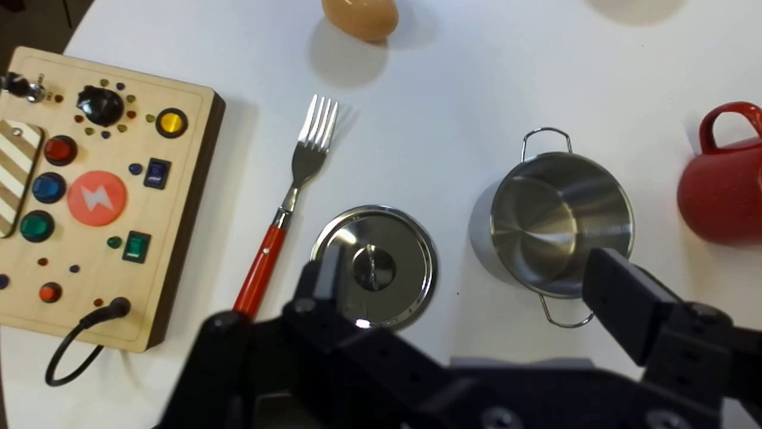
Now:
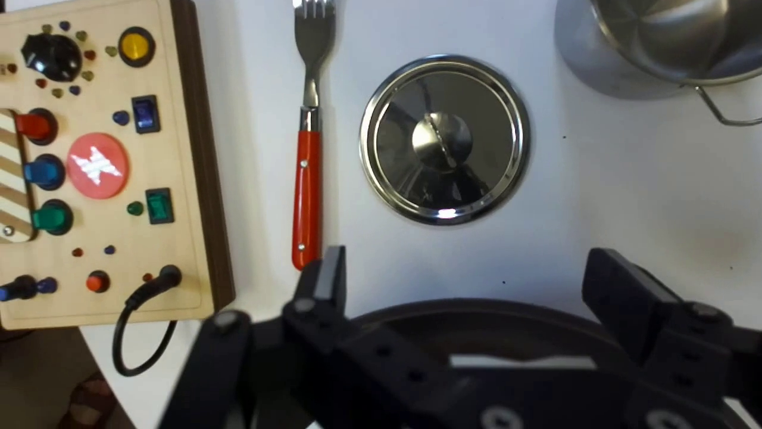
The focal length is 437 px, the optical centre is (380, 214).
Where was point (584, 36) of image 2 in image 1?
[485, 235]
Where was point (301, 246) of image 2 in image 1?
hidden
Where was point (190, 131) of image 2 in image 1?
[186, 198]
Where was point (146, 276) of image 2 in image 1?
[97, 301]
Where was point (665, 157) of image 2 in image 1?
[518, 330]
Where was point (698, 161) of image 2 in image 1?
[538, 339]
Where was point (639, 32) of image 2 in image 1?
[521, 240]
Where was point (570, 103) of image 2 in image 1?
[467, 272]
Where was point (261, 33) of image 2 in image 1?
[269, 145]
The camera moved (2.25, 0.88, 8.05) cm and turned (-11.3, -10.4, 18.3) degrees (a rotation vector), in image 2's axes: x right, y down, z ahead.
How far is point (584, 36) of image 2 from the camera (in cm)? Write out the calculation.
Match in image 1: (485, 235)
Lens distortion: small
With the camera's turn undone = (485, 235) rotated by (11.3, 10.4, -18.3) degrees = (563, 98)
Parallax in y = 98 − 36 = 62 px
Pixels from centre = 98 − 214 = -116 px
Depth = (focal length × move down − pixels from centre × move ahead) / parallax = (437 × 0.88 − (-116) × 8.05) / 62 = (384.56 − (-933.8)) / 62 = 1318.36 / 62 = 21.3 cm
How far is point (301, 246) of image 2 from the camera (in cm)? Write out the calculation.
Match in image 1: hidden, so can't triangulate
Depth ≈ 26.8 cm
